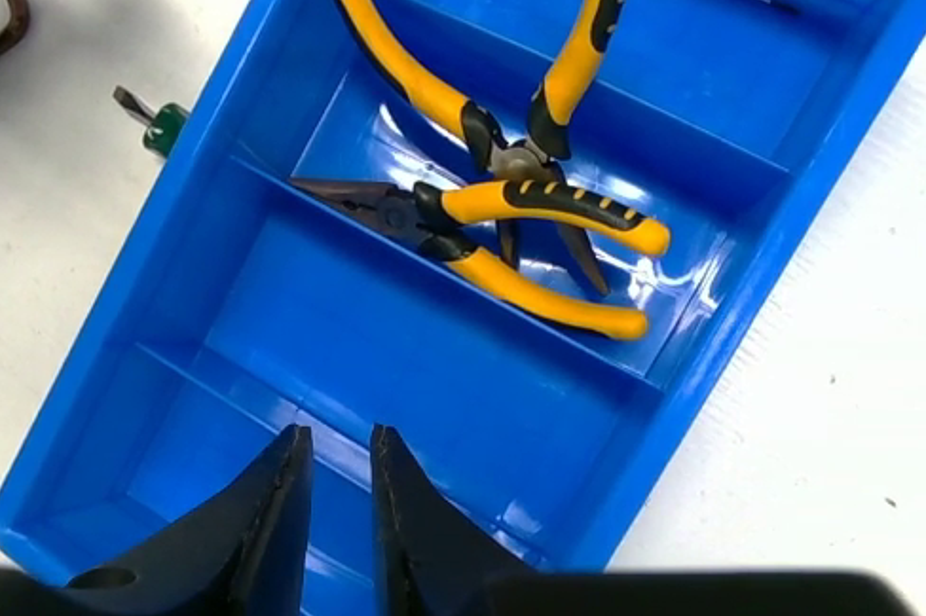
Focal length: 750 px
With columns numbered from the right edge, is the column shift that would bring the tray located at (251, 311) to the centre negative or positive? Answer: Negative
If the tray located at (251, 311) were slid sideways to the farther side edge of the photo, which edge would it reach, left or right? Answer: Right
